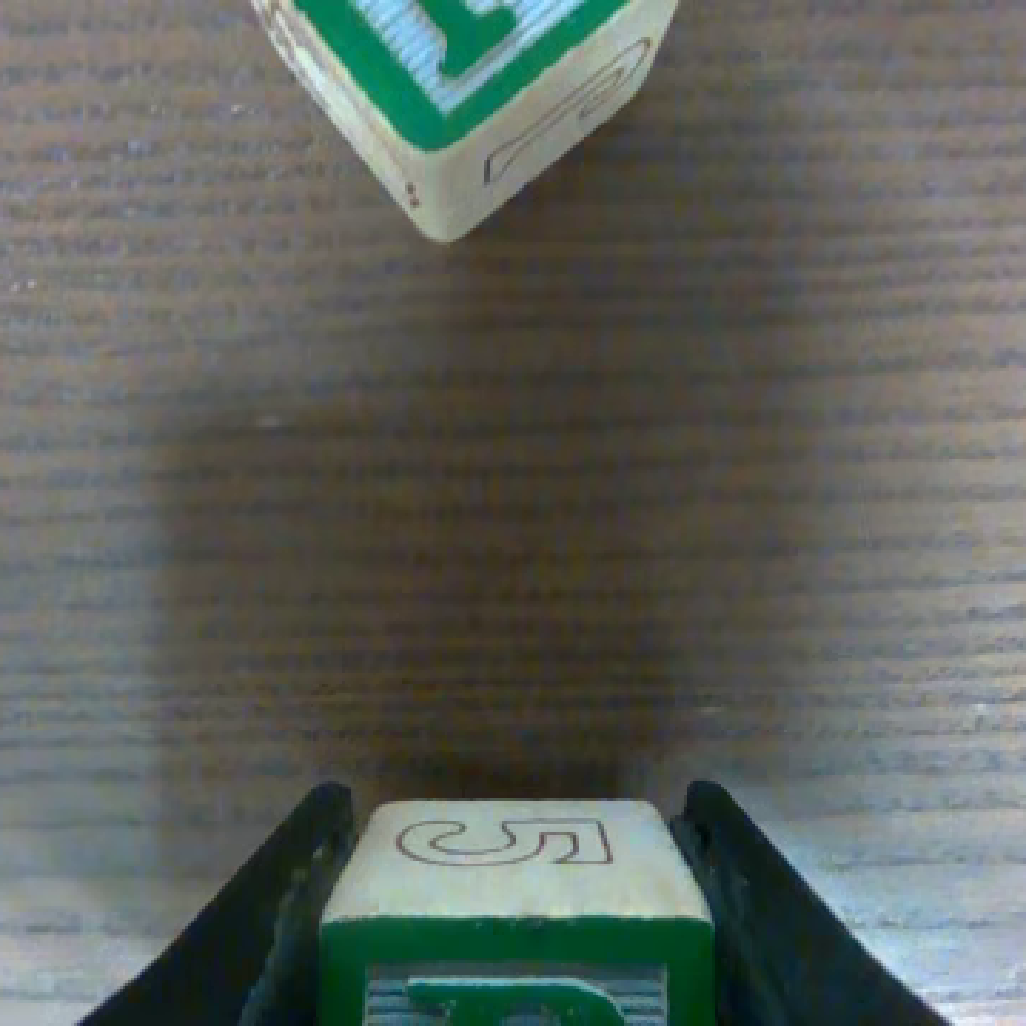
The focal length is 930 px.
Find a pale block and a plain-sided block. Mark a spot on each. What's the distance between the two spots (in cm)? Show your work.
Pale block: at (465, 86), depth ≈ 7.1 cm
Plain-sided block: at (514, 913), depth ≈ 6.9 cm
Gap across the image ≈ 6.3 cm
Depth gap = 7.1 − 6.9 = 0.2 cm
Distance = √(gap across the image² + depth gap²) = √(6.3² + 0.2²) = 6.3 cm
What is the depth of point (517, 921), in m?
0.07
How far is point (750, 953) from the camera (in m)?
0.07
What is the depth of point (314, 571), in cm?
10.3
